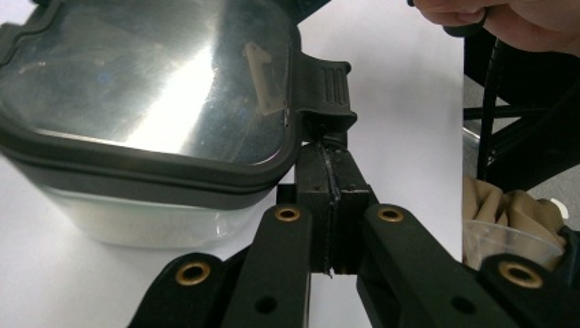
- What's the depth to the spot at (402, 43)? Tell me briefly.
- Roughly 274 millimeters from the viewpoint.
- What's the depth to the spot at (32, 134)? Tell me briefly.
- About 71 millimeters from the camera.
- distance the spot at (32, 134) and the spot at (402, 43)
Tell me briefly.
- 283 millimeters
